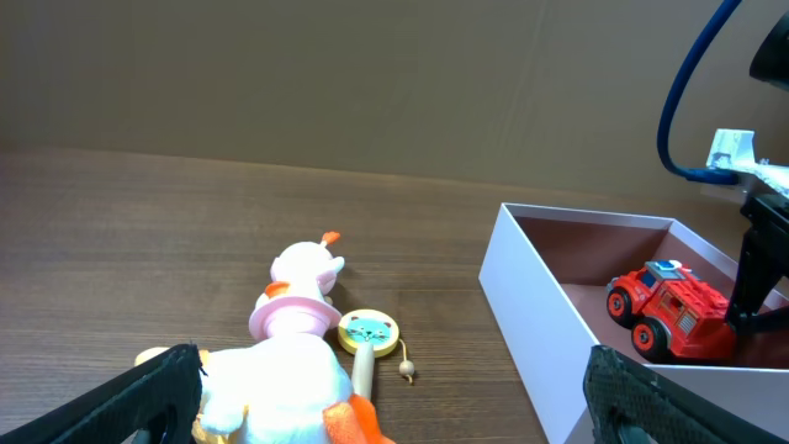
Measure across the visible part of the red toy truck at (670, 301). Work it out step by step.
Real size ≈ 8.3 cm
Edges: (669, 260), (672, 354)
Size in the image = √((672 − 669)² + (354 − 260)²) = 94 px
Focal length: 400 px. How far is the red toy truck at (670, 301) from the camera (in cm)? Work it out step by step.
Depth = focal length × real size / size in the image = 400 × 8.3 / 94 = 35.3 cm
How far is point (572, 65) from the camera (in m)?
0.58
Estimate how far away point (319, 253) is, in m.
0.35
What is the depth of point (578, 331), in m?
0.24
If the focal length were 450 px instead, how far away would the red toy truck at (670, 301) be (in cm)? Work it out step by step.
Depth = focal length × real size / size in the image = 450 × 8.3 / 94 = 39.7 cm
